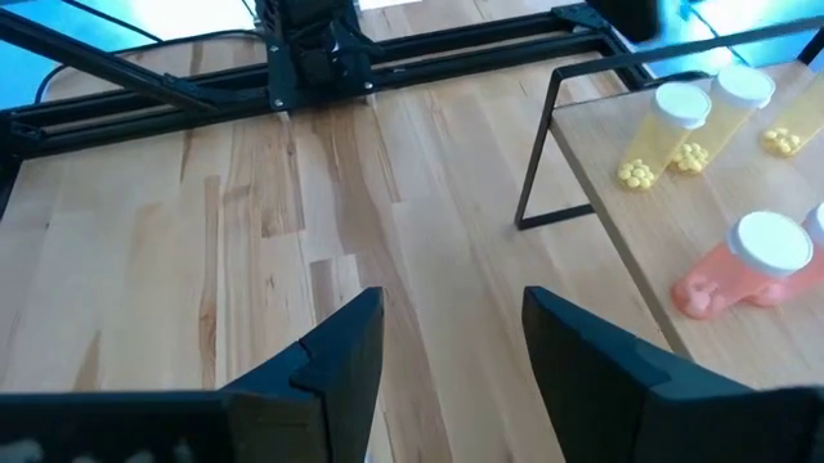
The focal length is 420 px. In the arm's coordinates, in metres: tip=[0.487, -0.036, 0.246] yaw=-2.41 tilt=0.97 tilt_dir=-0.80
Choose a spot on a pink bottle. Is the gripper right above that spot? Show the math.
Pink bottle: at (765, 250)
Where the gripper would land: (450, 443)
Offset right in the picture ≈ 0.121 m
Offset up in the picture ≈ 0.039 m
Picture right, in the arm's axes = (cos(yaw), sin(yaw)) = (cos(-2.41), sin(-2.41)) = (-0.744, -0.668)
Picture up, in the arm's axes = (-sin(yaw), cos(yaw)) = (0.668, -0.744)
Move = offset right × picture right + offset up × picture up = 0.121 × (-0.744, -0.668) + 0.039 × (0.668, -0.744) = (-0.064, -0.110) m
Target = tip + move = (0.487, -0.036) + (-0.064, -0.110) = (0.423, -0.146) m
Length of the move = √((-0.064)² + (-0.110)²) = 0.127 m
Lined up (within 0.02 m)? 0.127 ≥ 0.02, so no
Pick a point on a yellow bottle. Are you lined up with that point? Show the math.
Yellow bottle: at (683, 104)
Where the gripper would land: (450, 443)
Offset right in the picture ≈ 0.117 m
Offset up in the picture ≈ 0.121 m
Picture right, in the arm's axes = (cos(yaw), sin(yaw)) = (cos(-2.41), sin(-2.41)) = (-0.744, -0.668)
Picture up, in the arm's axes = (-sin(yaw), cos(yaw)) = (0.668, -0.744)
Move = offset right × picture right + offset up × picture up = 0.117 × (-0.744, -0.668) + 0.121 × (0.668, -0.744) = (-0.006, -0.168) m
Target = tip + move = (0.487, -0.036) + (-0.006, -0.168) = (0.481, -0.204) m
Length of the move = √((-0.006)² + (-0.168)²) = 0.168 m
Lined up (within 0.02 m)? 0.168 ≥ 0.02, so no
